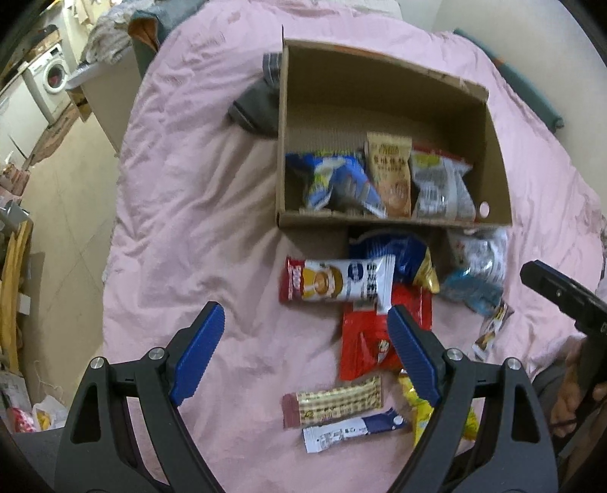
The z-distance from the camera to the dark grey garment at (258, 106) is 0.285 m.
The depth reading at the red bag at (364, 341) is 0.186 m.
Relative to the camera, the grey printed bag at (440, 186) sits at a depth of 0.255 m.
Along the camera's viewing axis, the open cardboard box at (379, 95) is 0.250 m out.
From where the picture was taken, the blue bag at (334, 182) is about 0.209 m away.
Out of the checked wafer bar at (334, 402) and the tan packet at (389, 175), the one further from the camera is the tan packet.
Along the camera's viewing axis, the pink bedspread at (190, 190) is 0.255 m out.
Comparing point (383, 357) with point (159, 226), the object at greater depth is point (159, 226).
